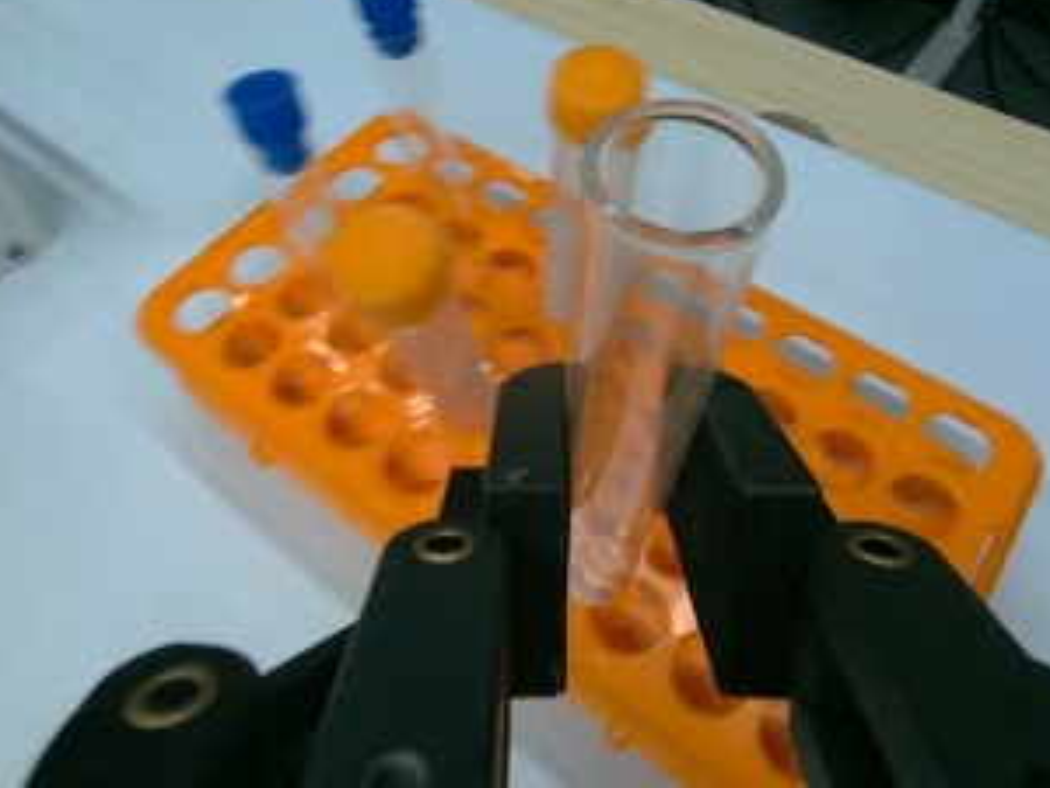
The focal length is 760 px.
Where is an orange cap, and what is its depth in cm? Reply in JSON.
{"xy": [596, 75], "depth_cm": 15.9}
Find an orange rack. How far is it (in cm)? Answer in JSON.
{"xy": [925, 464], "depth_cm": 19.9}
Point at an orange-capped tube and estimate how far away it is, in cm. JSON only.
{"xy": [386, 253], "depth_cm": 13.3}
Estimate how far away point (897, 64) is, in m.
1.45
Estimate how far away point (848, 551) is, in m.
0.07
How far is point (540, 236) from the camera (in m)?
0.25
